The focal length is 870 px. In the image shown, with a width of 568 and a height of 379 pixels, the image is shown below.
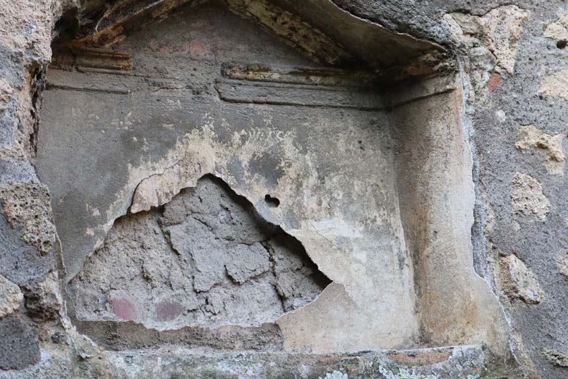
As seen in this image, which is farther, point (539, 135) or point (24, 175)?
point (539, 135)

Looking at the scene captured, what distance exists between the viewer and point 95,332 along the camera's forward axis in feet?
8.19

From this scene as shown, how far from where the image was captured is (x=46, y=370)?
2013 millimetres

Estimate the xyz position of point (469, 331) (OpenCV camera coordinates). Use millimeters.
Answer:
(576, 440, 2692)

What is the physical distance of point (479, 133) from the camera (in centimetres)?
276

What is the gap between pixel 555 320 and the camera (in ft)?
8.69

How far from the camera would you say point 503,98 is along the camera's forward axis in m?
2.80

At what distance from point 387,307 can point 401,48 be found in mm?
864

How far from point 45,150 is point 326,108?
0.97m

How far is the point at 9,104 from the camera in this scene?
6.99 feet

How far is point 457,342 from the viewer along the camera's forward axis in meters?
2.73

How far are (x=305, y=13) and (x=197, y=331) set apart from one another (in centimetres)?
109

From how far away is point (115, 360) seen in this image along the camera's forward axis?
213 cm

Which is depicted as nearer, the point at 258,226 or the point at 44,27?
the point at 44,27

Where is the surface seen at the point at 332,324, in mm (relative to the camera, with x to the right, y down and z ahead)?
(156, 434, 2799)

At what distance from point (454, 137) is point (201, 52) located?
87 cm

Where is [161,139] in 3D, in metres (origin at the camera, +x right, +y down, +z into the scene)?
(-0.39, -0.16, 2.72)

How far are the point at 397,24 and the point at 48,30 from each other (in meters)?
1.11

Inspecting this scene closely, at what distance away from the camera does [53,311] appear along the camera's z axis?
6.77 feet

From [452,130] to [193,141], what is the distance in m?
0.84

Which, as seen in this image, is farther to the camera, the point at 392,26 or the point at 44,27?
the point at 392,26
